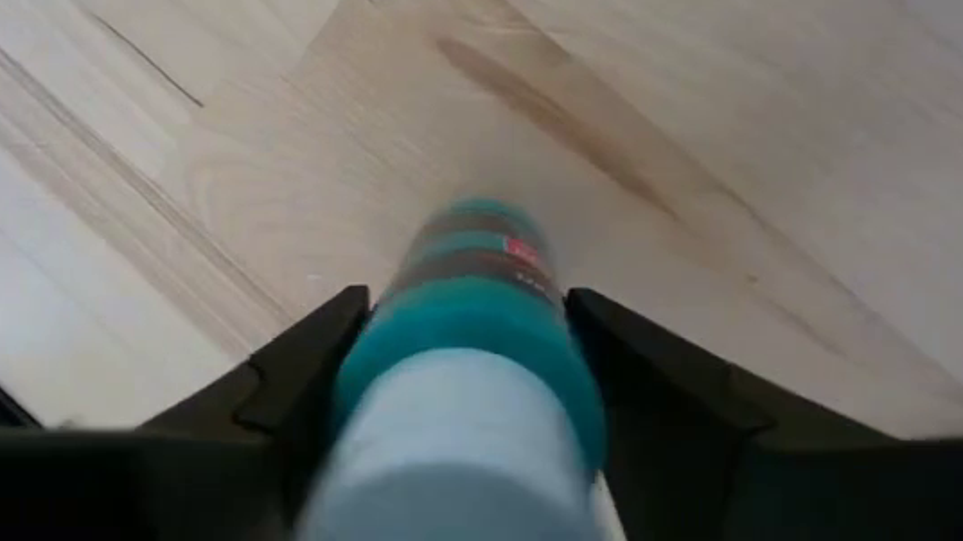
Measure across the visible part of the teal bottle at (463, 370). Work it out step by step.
Actual span ~ 3.0 cm
Opposite edges: (340, 370), (588, 370)
Apparent span = 588 - 340 = 248 px
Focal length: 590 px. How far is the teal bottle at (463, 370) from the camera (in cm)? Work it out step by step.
Distance from the camera = focal length * actual span / apparent span = 590 * 3.0 / 248 = 7.1 cm
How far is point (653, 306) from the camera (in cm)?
13.6
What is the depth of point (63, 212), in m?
0.167
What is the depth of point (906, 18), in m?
0.115
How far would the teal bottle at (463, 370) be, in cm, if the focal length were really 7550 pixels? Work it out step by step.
Distance from the camera = focal length * actual span / apparent span = 7550 * 3.0 / 248 = 91.3 cm
